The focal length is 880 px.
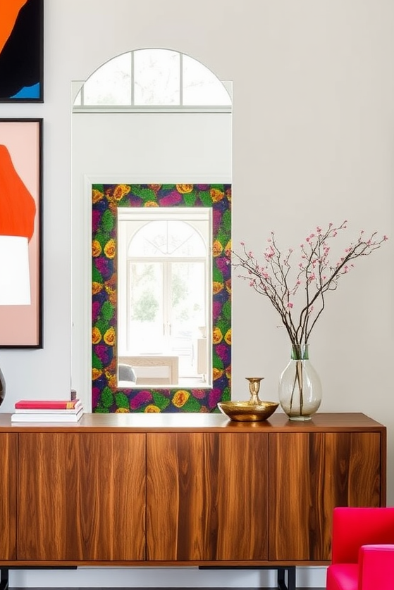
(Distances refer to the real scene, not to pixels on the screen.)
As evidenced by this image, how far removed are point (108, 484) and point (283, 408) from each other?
30.3 inches

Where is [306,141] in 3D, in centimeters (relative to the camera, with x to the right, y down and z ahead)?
(48, -67, 386)

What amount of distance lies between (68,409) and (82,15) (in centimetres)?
171

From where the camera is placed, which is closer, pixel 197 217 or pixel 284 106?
pixel 284 106

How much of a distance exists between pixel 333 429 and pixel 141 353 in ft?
6.63

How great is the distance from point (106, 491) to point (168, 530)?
11.2 inches

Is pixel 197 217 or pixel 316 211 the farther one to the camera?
pixel 197 217

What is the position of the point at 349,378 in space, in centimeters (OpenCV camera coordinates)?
(67, 36, 386)

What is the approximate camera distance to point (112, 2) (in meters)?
3.82

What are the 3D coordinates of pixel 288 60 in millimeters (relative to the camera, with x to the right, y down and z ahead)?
(396, -1021, 3855)

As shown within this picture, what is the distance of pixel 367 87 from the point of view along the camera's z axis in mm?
3864

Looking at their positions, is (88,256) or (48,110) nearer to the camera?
(48,110)

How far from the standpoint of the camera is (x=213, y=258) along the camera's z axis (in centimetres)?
538

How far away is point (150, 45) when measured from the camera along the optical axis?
150 inches

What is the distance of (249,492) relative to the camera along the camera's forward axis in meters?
3.37

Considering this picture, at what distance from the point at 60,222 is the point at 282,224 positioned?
3.18 feet

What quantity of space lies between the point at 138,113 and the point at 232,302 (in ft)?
5.53

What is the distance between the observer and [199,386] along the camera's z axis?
16.9ft

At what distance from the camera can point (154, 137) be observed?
5.23 metres

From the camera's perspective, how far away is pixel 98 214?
5282mm

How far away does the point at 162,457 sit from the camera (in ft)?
11.0
